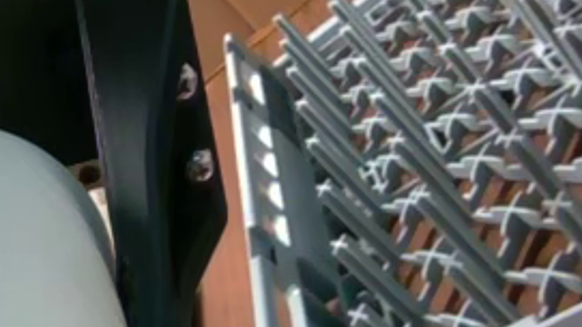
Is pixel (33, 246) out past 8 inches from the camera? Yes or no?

No

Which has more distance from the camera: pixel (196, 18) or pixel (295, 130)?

Pixel (196, 18) is further away.

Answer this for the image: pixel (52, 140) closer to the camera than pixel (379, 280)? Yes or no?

Yes

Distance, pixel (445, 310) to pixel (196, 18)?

They're about 19.8 inches apart.

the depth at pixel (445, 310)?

It's 17.9 inches away.

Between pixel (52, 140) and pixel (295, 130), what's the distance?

I get 19.0 inches.

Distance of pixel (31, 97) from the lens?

I'd estimate 5.5 inches.

